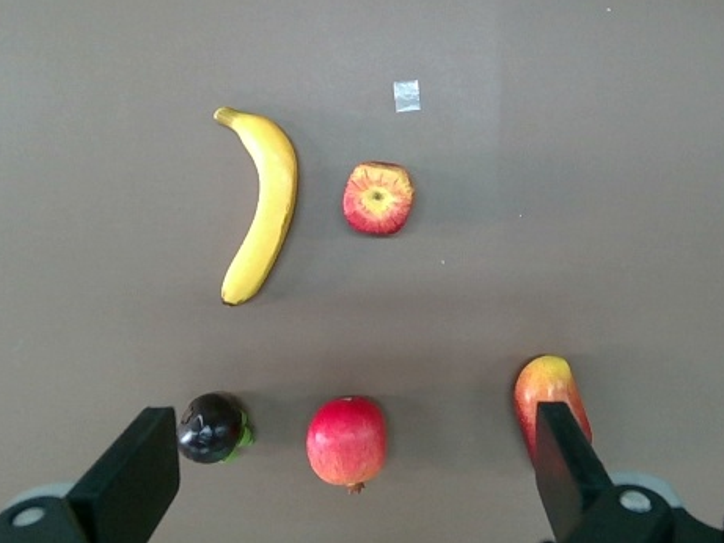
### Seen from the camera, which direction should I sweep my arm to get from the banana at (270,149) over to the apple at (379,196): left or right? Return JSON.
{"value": "right"}

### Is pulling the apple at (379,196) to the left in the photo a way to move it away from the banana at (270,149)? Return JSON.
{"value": "no"}

